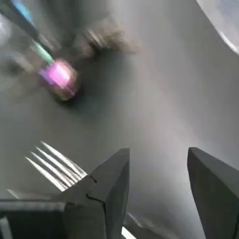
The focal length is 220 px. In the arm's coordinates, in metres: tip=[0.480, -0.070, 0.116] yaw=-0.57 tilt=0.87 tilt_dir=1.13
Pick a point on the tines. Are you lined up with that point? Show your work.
Tines: at (56, 167)
Where the gripper would land if lowered vertically: (166, 193)
Offset right in the picture ≈ -0.113 m
Offset up in the picture ≈ 0.028 m
Picture right, in the arm's axes = (cos(yaw), sin(yaw)) = (cos(-0.57), sin(-0.57)) = (0.842, -0.540)
Picture up, in the arm's axes = (-sin(yaw), cos(yaw)) = (0.540, 0.842)
Move = offset right × picture right + offset up × picture up = -0.113 × (0.842, -0.540) + 0.028 × (0.540, 0.842) = (-0.080, 0.085) m
Target = tip + move = (0.480, -0.070) + (-0.080, 0.085) = (0.400, 0.015) m
Length of the move = √((-0.080)² + 0.085²) = 0.117 m
Lined up (within 0.02 m)? 0.117 ≥ 0.02, so no
